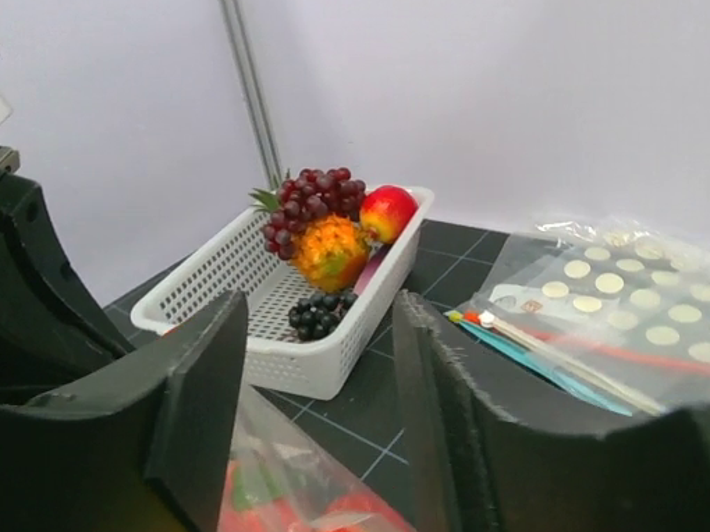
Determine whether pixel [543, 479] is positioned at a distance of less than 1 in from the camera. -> No
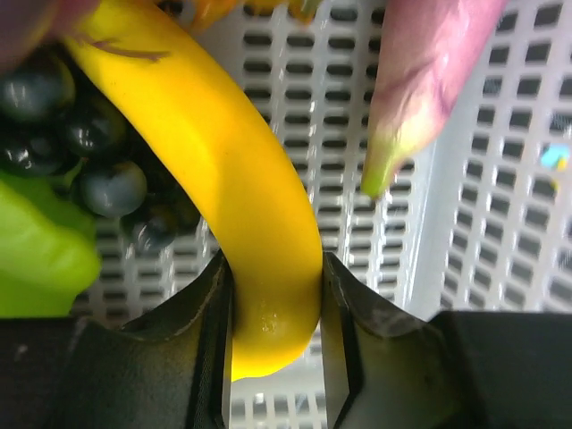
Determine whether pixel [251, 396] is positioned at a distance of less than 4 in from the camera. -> No
